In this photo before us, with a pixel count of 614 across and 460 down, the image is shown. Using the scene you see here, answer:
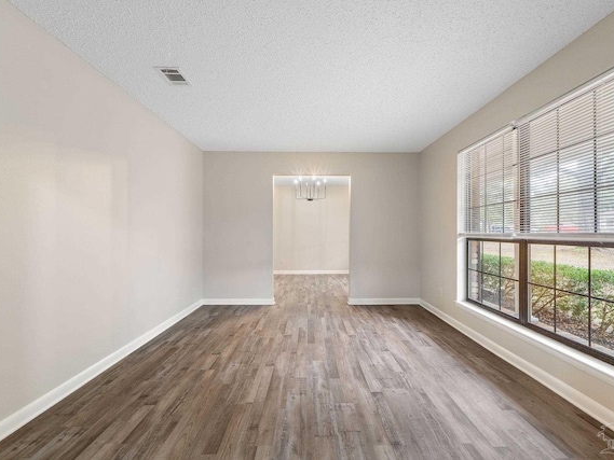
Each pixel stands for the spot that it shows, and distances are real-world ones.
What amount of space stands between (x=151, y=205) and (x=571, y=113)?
13.7 feet

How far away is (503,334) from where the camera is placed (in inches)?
117

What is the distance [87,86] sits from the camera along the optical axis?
2.60m

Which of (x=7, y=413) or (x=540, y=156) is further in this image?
(x=540, y=156)

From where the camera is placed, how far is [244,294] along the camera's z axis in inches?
213

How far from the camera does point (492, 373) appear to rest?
104 inches

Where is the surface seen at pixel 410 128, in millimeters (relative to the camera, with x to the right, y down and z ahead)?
(1421, -1384, 4104)

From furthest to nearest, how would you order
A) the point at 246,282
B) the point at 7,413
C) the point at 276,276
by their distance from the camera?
the point at 276,276 → the point at 246,282 → the point at 7,413

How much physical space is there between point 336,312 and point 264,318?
3.71ft

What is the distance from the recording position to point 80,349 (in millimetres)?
2524

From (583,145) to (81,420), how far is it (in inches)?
158

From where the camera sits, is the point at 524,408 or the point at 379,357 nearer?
the point at 524,408

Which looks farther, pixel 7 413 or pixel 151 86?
pixel 151 86

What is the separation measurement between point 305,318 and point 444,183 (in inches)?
112

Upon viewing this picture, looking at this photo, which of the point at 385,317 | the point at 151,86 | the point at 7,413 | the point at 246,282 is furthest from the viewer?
the point at 246,282

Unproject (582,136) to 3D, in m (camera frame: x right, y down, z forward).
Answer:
(2.03, -0.69, 2.19)

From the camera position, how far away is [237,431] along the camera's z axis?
1.92 m

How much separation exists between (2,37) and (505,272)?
455cm

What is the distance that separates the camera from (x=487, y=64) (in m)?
2.51

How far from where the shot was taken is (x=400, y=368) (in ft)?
9.09

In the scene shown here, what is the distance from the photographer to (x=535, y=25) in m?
2.03

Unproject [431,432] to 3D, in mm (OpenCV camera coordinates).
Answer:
(778, 1268, 1873)

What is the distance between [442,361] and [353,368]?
2.96ft
